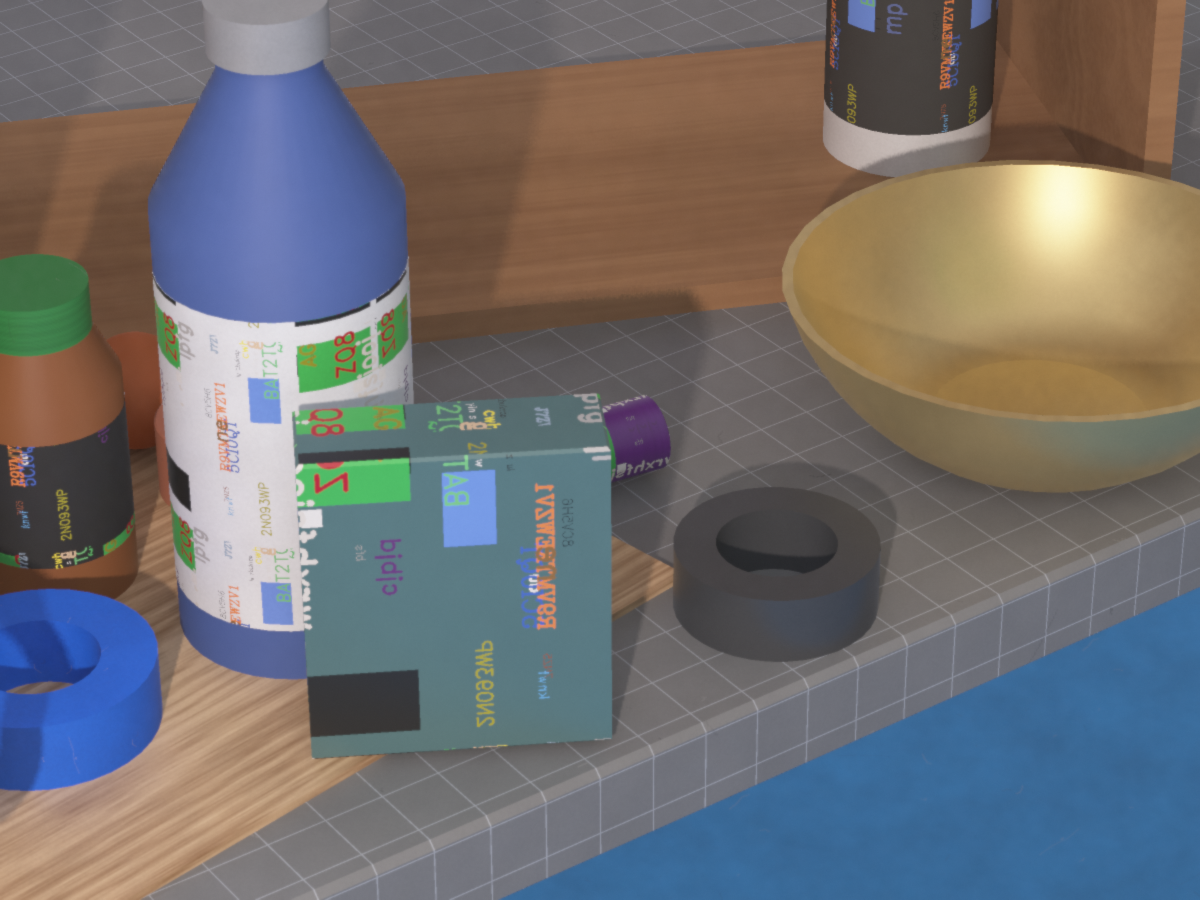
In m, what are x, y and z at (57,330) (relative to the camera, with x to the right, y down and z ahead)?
(-0.137, -0.030, 0.931)

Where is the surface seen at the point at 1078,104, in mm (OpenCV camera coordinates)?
(151, -109, 1167)

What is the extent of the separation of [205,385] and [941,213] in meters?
0.27

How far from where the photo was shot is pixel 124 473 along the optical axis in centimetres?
96.2

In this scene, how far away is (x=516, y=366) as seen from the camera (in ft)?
3.54

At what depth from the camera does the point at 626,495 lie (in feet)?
3.35

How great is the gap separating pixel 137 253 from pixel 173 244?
9.31 inches

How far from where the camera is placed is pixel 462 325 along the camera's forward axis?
1.09 m

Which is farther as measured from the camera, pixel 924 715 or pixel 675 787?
pixel 924 715

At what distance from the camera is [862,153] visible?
1.16 meters

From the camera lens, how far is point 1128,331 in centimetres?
107.4

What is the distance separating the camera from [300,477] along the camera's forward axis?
868 mm

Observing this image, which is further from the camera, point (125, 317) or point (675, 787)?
point (125, 317)

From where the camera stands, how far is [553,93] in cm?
121.1

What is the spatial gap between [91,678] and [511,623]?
0.11 m

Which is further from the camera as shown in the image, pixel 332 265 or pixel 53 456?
pixel 53 456

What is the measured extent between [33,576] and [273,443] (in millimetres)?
94

